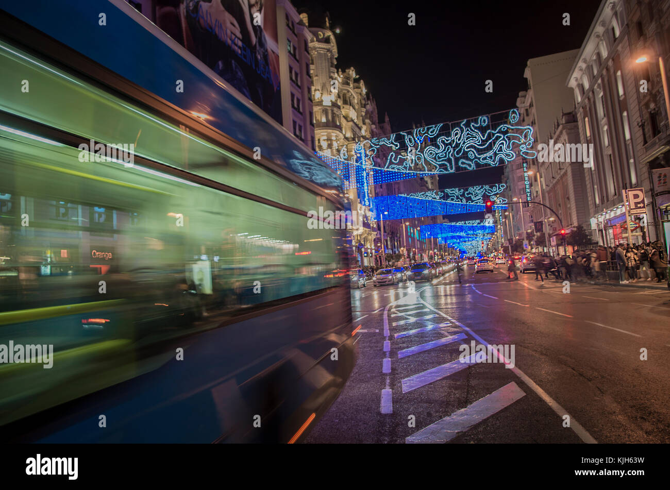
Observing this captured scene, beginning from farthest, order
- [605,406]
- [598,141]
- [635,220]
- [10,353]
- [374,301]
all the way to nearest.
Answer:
[598,141] → [635,220] → [374,301] → [605,406] → [10,353]

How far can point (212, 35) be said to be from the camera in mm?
14586

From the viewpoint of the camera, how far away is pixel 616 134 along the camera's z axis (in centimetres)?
3353

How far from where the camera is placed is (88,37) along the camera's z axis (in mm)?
2336

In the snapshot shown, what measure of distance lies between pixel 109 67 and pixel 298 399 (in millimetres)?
3445

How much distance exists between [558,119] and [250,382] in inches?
2374

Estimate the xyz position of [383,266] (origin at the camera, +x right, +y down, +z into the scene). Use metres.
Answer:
(8.19, 3.55, 71.81)

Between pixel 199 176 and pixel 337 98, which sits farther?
pixel 337 98

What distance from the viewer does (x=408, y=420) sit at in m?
4.59

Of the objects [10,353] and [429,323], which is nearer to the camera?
[10,353]

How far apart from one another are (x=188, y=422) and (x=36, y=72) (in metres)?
2.07

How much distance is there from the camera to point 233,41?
15.2m

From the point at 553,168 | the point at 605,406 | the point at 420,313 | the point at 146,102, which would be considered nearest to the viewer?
the point at 146,102

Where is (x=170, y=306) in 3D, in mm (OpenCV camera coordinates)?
(-1050, 392, 2730)

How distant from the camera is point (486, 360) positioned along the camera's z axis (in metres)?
7.18

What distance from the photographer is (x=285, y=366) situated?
13.7 feet

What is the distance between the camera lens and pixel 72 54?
224cm

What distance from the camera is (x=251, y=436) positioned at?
3.32 meters

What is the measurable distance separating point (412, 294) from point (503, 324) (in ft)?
45.7

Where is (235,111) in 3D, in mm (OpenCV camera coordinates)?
(-869, -1174, 3740)

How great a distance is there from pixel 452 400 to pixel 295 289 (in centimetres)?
237

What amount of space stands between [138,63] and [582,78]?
50314mm

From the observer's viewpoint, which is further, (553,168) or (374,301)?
(553,168)
